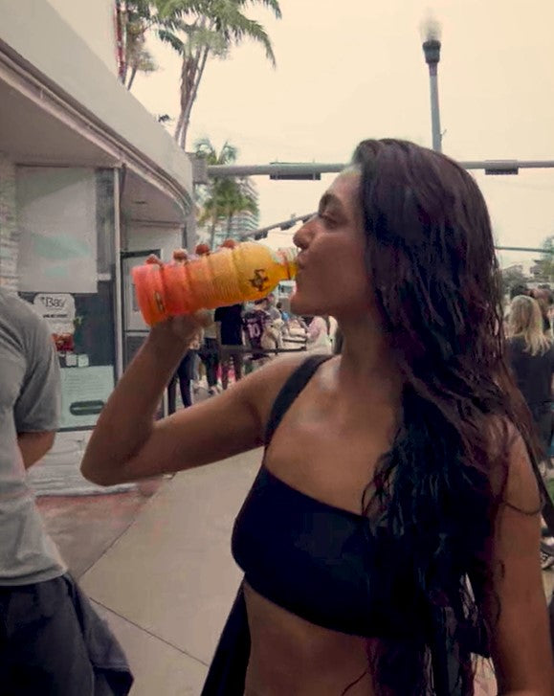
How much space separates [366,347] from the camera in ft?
4.06

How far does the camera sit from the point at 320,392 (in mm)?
1296

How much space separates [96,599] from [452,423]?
3.50 meters

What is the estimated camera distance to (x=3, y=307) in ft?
6.29

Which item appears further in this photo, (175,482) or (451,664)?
(175,482)

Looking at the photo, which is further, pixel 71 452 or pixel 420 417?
pixel 71 452

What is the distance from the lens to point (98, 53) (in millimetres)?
7145

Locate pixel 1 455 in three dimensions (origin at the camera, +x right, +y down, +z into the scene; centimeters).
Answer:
(-66, 26, 181)

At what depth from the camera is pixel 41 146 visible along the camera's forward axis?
5656mm

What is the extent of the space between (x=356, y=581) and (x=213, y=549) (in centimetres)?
396

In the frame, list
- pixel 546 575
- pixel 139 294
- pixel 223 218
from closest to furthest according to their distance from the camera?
1. pixel 139 294
2. pixel 546 575
3. pixel 223 218

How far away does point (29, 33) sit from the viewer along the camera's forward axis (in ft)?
13.8

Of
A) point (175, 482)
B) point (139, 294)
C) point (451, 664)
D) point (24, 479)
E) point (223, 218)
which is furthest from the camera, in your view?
point (223, 218)

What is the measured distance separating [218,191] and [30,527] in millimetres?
46782

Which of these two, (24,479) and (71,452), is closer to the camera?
(24,479)

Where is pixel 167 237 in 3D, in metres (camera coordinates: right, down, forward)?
(-1.45, -1.47, 10.05)

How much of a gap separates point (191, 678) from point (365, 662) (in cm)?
248

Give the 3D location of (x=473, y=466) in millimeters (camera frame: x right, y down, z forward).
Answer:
(280, 169, 1078)

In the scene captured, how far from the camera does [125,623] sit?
382 centimetres

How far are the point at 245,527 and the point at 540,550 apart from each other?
0.45 meters

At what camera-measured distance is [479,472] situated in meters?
1.08

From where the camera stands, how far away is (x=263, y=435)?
141 centimetres

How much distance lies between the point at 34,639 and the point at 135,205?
7.33 metres
